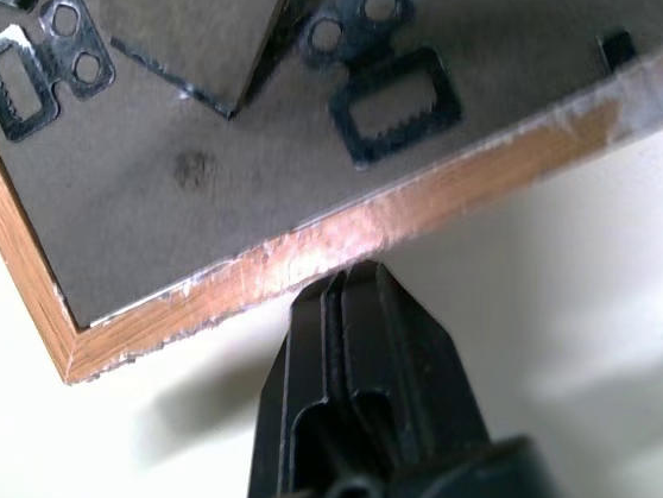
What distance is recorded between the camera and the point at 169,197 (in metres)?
0.093

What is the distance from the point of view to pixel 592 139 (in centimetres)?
7.8

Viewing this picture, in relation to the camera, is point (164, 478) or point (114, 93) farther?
point (164, 478)

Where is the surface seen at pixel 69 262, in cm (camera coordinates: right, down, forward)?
(-5.5, 0.3, 9.6)

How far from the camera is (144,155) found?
9.3 centimetres

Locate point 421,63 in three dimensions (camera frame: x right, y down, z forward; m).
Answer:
(0.016, -0.033, 0.083)

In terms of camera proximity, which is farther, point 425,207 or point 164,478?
point 164,478

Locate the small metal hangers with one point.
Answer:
[396, 84]

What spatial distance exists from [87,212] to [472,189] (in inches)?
3.00

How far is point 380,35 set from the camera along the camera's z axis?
3.31 inches

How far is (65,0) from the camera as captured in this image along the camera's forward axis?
94 millimetres

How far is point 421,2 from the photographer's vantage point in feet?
0.273

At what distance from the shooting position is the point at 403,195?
83 mm

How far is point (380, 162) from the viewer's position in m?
0.084

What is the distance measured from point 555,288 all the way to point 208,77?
3.42 inches

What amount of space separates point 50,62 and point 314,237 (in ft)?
0.222
